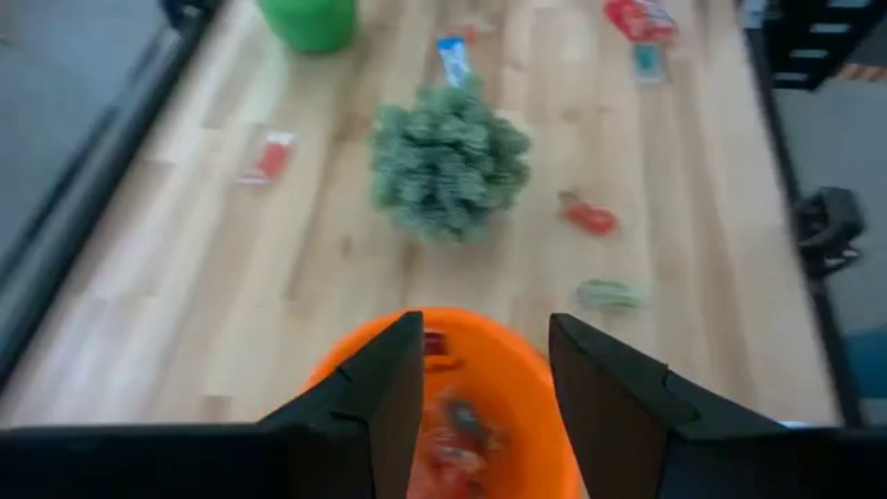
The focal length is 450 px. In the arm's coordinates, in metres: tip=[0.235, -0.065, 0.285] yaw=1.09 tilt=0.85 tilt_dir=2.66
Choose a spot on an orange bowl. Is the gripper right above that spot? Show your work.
Orange bowl: at (485, 366)
Where the gripper would land: (463, 446)
Offset right in the picture ≈ 0.015 m
Offset up in the picture ≈ 0.047 m
Picture right, in the arm's axes = (cos(yaw), sin(yaw)) = (cos(1.09), sin(1.09)) = (0.462, 0.887)
Picture up, in the arm's axes = (-sin(yaw), cos(yaw)) = (-0.887, 0.462)
Move = offset right × picture right + offset up × picture up = 0.015 × (0.462, 0.887) + 0.047 × (-0.887, 0.462) = (-0.035, 0.035) m
Goal = tip + move = (0.235, -0.065) + (-0.035, 0.035) = (0.200, -0.030) m
Distance to move = √((-0.035)² + 0.035²) = 0.049 m
Lined up (within 0.02 m)? 0.049 ≥ 0.02, so no
